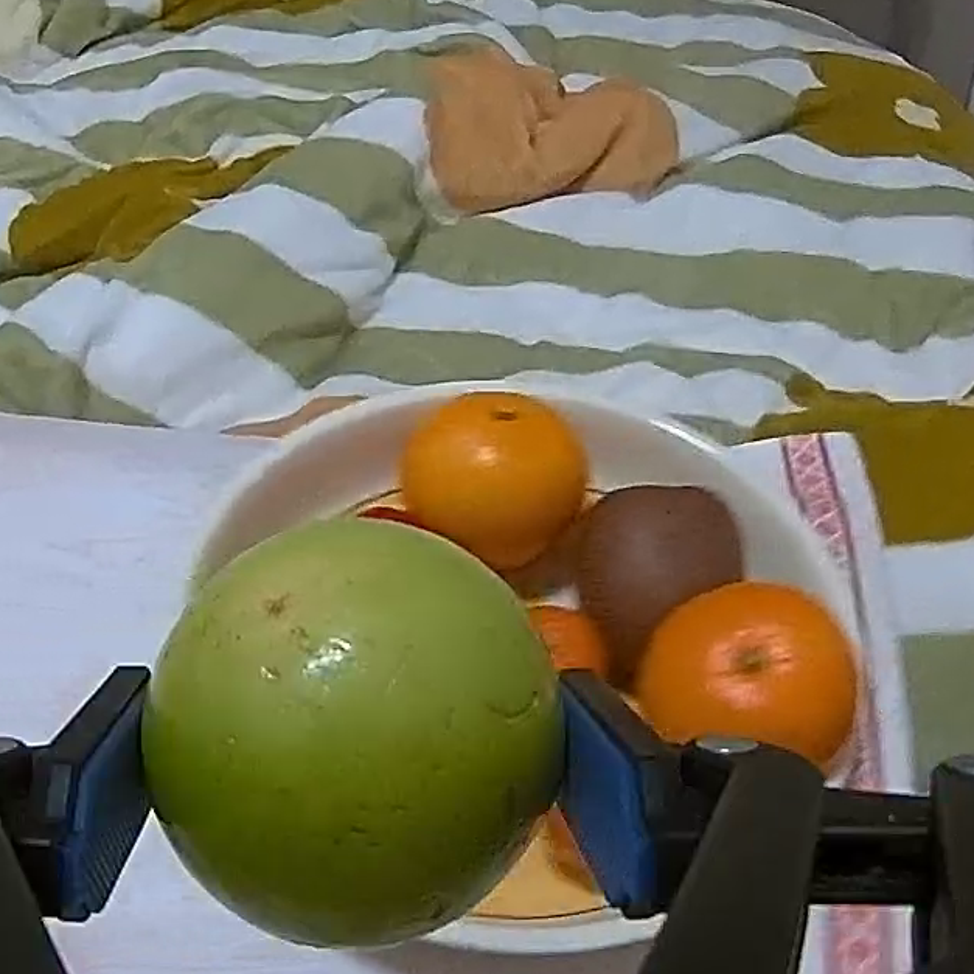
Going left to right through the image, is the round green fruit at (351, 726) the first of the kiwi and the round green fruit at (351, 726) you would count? yes
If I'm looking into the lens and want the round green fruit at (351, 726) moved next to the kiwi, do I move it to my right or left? left
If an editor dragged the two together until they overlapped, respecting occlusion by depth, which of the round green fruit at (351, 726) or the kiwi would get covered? the kiwi
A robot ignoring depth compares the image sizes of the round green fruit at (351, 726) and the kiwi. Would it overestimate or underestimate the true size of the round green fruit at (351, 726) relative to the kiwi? overestimate
